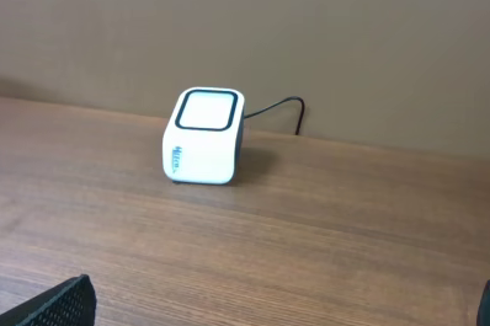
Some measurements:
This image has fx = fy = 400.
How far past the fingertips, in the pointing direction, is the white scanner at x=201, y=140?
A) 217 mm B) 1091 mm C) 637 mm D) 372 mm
D

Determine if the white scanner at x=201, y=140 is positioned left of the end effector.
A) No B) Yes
B

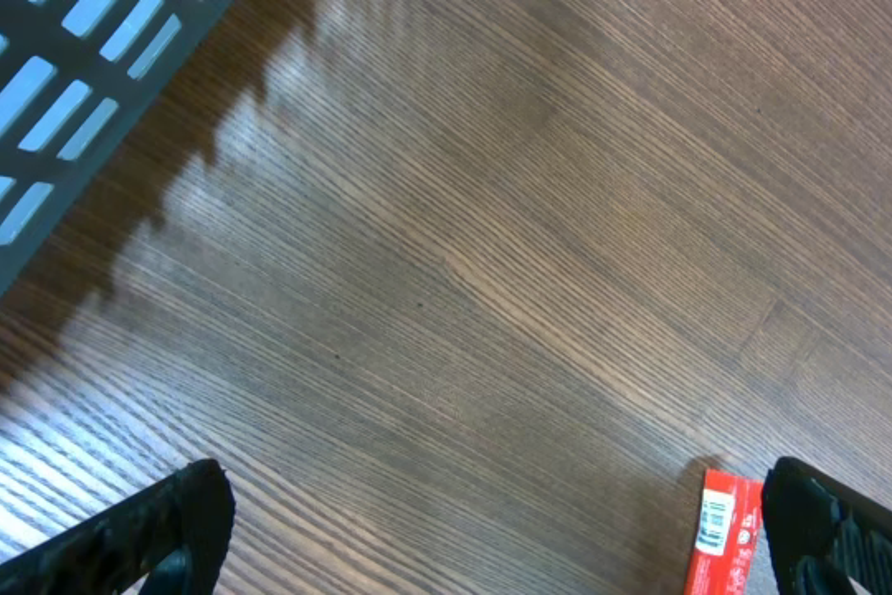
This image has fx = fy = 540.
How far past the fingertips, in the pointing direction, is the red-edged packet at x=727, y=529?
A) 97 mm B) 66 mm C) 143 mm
C

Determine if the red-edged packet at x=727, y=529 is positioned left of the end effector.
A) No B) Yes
A

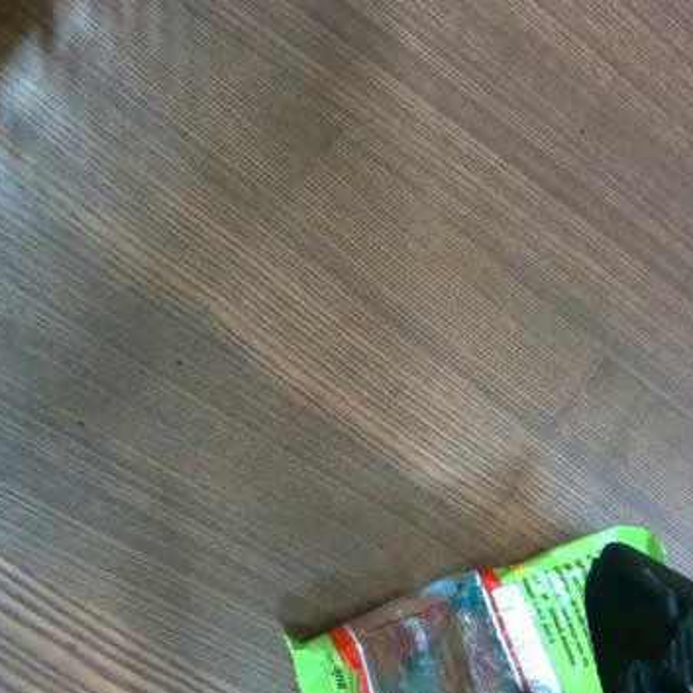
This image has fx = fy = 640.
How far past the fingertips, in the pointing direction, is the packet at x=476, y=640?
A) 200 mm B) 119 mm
B

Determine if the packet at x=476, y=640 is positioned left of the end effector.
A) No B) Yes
A

